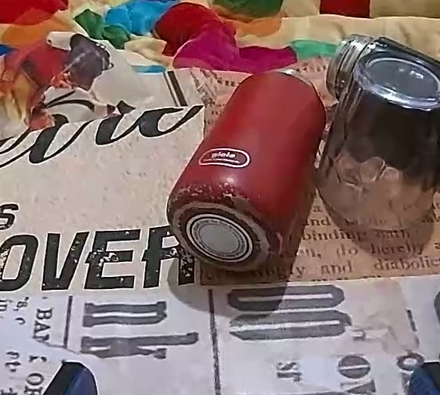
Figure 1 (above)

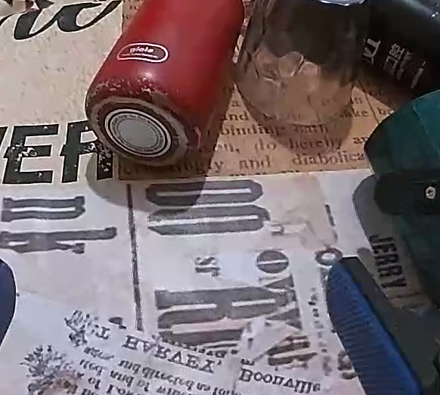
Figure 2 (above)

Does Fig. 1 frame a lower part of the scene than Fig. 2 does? No.
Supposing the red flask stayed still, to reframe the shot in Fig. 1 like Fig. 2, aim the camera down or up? Down.
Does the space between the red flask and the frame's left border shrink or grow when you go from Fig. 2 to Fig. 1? Grow.
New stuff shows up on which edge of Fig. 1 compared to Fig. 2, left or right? Left.
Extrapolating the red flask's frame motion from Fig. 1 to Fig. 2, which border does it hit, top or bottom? Top.
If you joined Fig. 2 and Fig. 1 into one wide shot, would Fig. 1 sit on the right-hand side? No.
